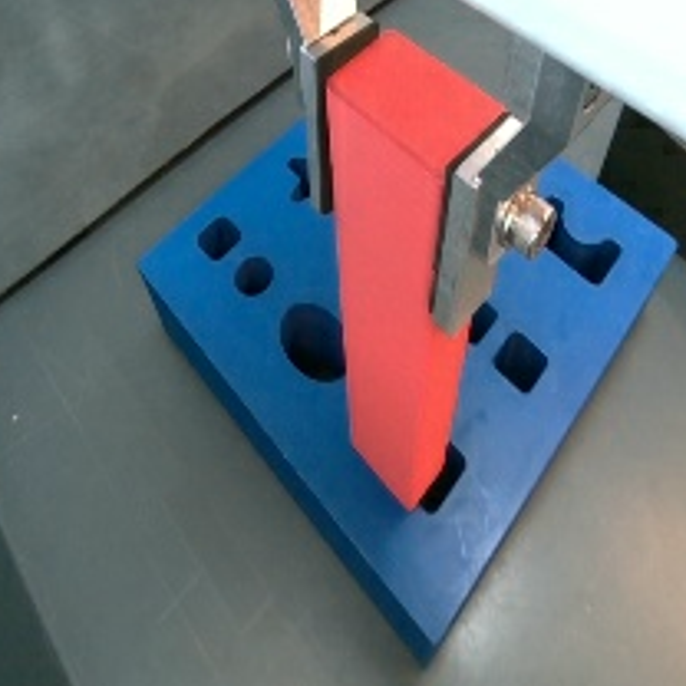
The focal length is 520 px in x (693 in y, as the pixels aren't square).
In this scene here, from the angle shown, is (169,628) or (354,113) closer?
(354,113)

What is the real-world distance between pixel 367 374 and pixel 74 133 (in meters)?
0.30

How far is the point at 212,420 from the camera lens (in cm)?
32.0

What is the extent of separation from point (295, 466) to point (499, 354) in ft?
0.39

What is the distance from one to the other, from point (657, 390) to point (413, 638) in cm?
19.6

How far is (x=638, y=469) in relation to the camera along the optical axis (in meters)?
0.29

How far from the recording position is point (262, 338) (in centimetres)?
28.2

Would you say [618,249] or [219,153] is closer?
[618,249]

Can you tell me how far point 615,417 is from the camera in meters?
0.30

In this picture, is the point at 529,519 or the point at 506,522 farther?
the point at 529,519

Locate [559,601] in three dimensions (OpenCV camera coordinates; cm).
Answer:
(11.2, 10.1, 26.3)

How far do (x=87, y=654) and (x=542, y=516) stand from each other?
247 mm

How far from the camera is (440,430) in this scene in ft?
0.69

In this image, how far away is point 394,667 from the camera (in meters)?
0.26

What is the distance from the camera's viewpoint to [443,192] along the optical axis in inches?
4.82

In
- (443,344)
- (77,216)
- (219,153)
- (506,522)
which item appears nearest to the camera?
(443,344)

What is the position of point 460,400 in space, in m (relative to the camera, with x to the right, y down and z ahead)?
(0.059, 0.022, 0.259)

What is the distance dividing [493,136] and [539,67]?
0.02 metres

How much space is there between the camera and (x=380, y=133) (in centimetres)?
12.8

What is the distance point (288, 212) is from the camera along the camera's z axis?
0.32m

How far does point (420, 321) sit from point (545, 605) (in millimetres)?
173

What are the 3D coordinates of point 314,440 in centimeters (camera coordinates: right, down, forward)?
(-1.4, 3.6, 25.5)

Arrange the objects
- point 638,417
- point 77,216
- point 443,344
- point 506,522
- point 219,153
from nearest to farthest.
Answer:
point 443,344
point 506,522
point 638,417
point 77,216
point 219,153
